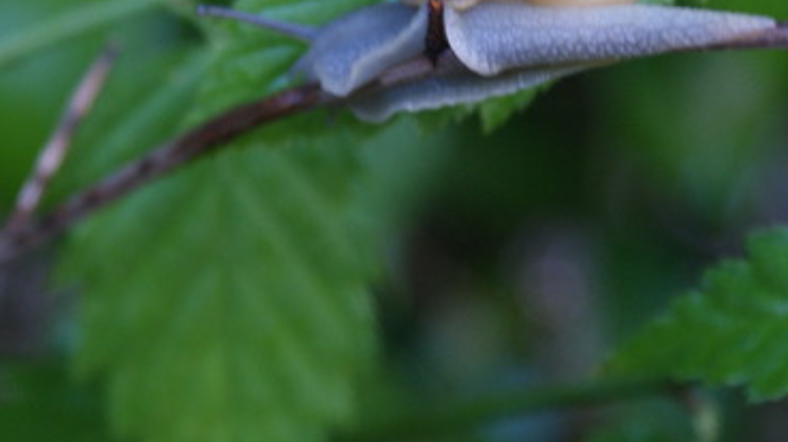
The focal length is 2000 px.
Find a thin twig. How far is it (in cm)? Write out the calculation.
Pixel: (62, 135)
Edge pixels: (11, 227), (112, 45)
Apparent size = sqrt((112 - 11)**2 + (227 - 45)**2) = 208 px
Real size ~ 1.9 cm
Depth = focal length * real size / apparent size = 2000 * 1.9 / 208 = 18.3 cm
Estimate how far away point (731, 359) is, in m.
0.151
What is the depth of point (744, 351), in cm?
15.0
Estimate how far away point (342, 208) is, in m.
0.194
